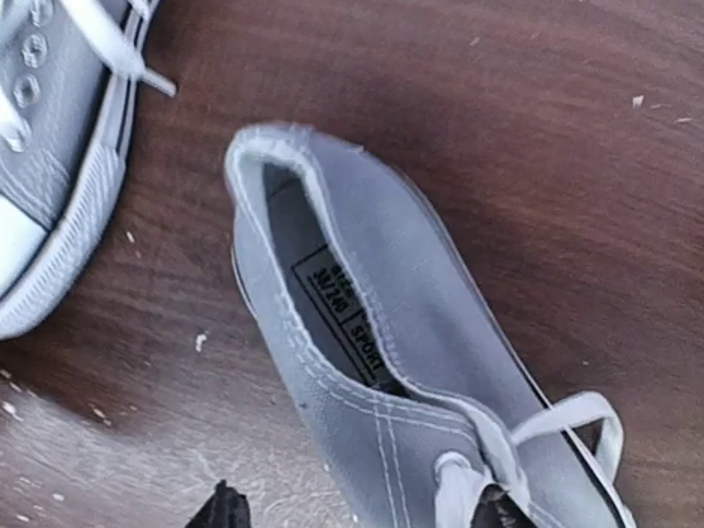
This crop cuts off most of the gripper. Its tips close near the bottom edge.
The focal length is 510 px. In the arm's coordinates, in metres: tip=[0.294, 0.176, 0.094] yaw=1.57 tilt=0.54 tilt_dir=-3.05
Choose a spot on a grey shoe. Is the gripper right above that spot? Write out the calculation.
Grey shoe: at (421, 406)
Spot straight below the gripper: (364, 464)
Offset right in the image ~ 0.014 m
Offset up in the image ~ 0.015 m
Image right, in the arm's axes = (cos(yaw), sin(yaw)) = (cos(1.57), sin(1.57)) = (0.001, 1.000)
Image up, in the arm's axes = (-sin(yaw), cos(yaw)) = (-1.000, 0.001)
Move = offset right * image right + offset up * image up = 0.014 * (0.001, 1.000) + 0.015 * (-1.000, 0.001) = (-0.015, 0.014) m
Target = tip + move = (0.294, 0.176) + (-0.015, 0.014) = (0.279, 0.190) m
Length of the move = sqrt((-0.015)**2 + 0.014**2) = 0.021 m
Lined up (within 0.02 m)? 0.021 >= 0.02, so no
